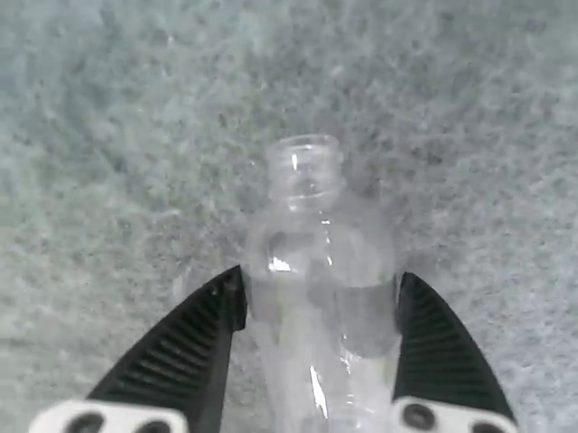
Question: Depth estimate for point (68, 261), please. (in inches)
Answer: Roughly 5.5 inches from the viewpoint.

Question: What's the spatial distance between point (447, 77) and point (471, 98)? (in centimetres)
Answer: About 1.0 centimetres, straight-line.

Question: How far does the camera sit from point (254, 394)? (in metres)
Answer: Point (254, 394) sits about 0.158 metres away.

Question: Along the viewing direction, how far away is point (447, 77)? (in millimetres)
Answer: Approximately 121 millimetres.

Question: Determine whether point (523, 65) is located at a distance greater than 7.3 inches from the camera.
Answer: No

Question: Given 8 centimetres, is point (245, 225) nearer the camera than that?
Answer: No

